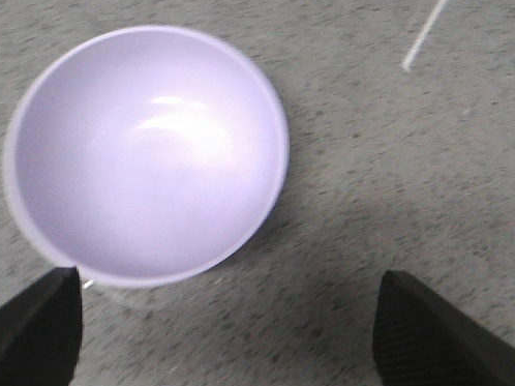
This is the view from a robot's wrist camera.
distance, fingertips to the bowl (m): 0.187
